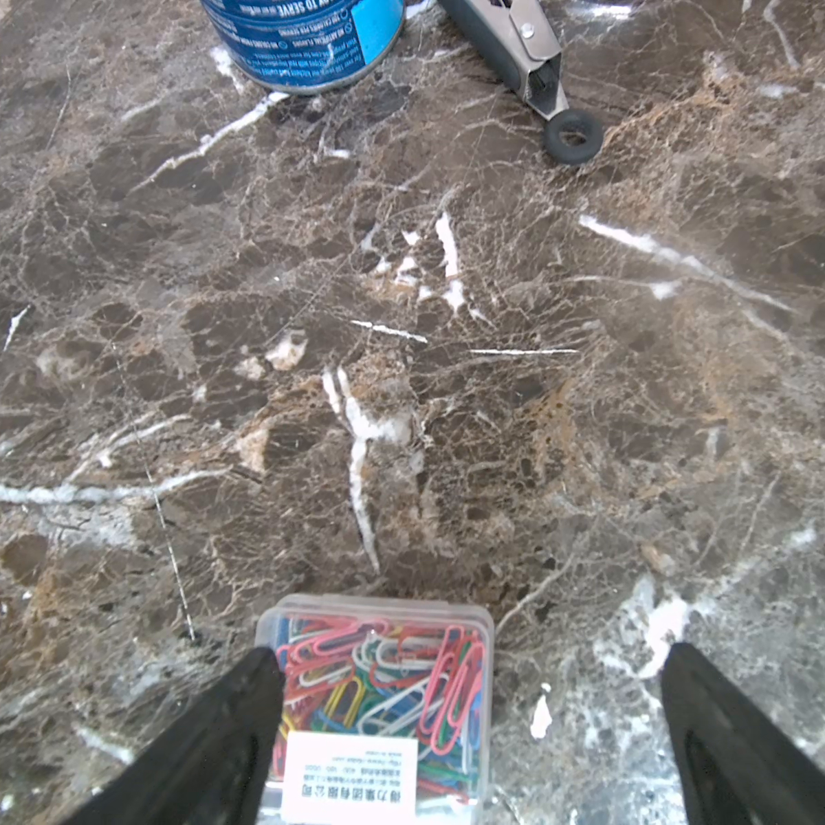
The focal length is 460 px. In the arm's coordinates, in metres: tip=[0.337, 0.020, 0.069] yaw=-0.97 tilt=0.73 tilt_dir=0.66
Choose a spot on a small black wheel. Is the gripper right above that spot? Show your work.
Small black wheel: pixel (573, 133)
Going straight down, the gripper lands at: (482, 637)
Offset right in the image ≈ 0.035 m
Offset up in the image ≈ 0.175 m
Image right, in the arm's axes = (cos(yaw), sin(yaw)) = (cos(-0.97), sin(-0.97)) = (0.565, -0.825)
Image up, in the arm's axes = (-sin(yaw), cos(yaw)) = (0.825, 0.565)
Move = offset right * image right + offset up * image up = 0.035 * (0.565, -0.825) + 0.175 * (0.825, 0.565) = (0.164, 0.070) m
New position = tip + move = (0.337, 0.020) + (0.164, 0.070) = (0.501, 0.090) m
Length of the move = sqrt(0.164^2 + 0.070^2) = 0.178 m
Lined up (within 0.02 m)? 0.178 >= 0.02, so no
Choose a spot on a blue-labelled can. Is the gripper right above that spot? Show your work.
Blue-labelled can: pixel (306, 47)
Going straight down, the gripper lands at: (482, 637)
Offset right in the image ≈ -0.070 m
Offset up in the image ≈ 0.200 m
Image right, in the arm's axes = (cos(yaw), sin(yaw)) = (cos(-0.97), sin(-0.97)) = (0.565, -0.825)
Image up, in the arm's axes = (-sin(yaw), cos(yaw)) = (0.825, 0.565)
Move = offset right * image right + offset up * image up = -0.070 * (0.565, -0.825) + 0.200 * (0.825, 0.565) = (0.125, 0.171) m
New position = tip + move = (0.337, 0.020) + (0.125, 0.171) = (0.462, 0.191) m
Length of the move = sqrt(0.125^2 + 0.171^2) = 0.212 m
Lined up (within 0.02 m)? 0.212 >= 0.02, so no
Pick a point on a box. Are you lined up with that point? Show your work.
Box: pixel (385, 663)
Going straight down, the gripper lands at: (482, 637)
Offset right in the image ≈ -0.028 m
Offset up in the image ≈ -0.007 m
Image right, in the arm's axes = (cos(yaw), sin(yaw)) = (cos(-0.97), sin(-0.97)) = (0.565, -0.825)
Image up, in the arm's axes = (-sin(yaw), cos(yaw)) = (0.825, 0.565)
Move = offset right * image right + offset up * image up = -0.028 * (0.565, -0.825) + (-0.007) * (0.825, 0.565) = (-0.022, 0.019) m
New position = tip + move = (0.337, 0.020) + (-0.022, 0.019) = (0.315, 0.039) m
Length of the move = sqrt((-0.022)^2 + 0.019^2) = 0.029 m
Lined up (within 0.02 m)? 0.029 >= 0.02, so no
